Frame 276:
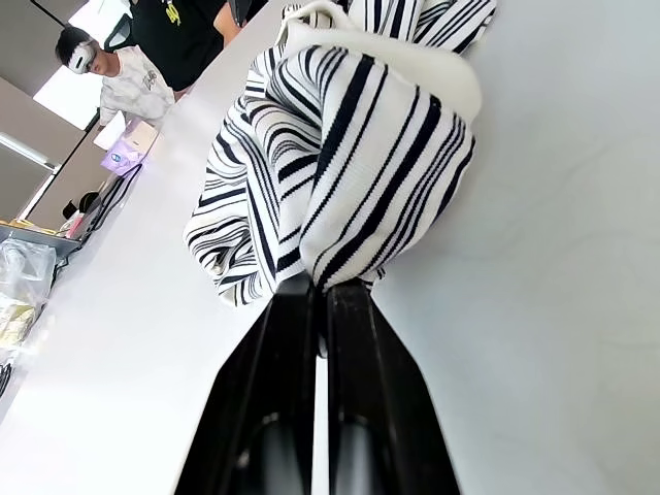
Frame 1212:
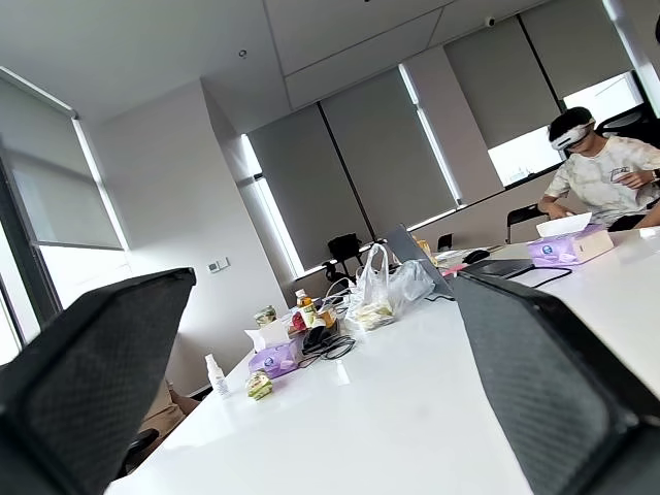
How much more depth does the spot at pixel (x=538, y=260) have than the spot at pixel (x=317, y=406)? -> About 8.7 inches.
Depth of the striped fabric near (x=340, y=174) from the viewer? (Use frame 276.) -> Depth: 3.3 inches.
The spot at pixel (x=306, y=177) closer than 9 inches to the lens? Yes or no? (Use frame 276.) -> yes
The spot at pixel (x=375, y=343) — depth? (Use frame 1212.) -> Somewhere near 29.2 inches.
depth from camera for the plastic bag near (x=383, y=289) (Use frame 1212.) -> Around 34.3 inches.
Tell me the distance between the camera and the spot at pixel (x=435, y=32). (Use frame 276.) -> Depth: 6.5 inches.
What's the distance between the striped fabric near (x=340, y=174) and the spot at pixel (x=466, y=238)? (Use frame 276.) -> Close to 2.3 inches.
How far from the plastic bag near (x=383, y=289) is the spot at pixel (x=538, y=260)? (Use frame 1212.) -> About 15.2 inches apart.
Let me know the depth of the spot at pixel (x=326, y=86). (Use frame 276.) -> 3.5 inches.
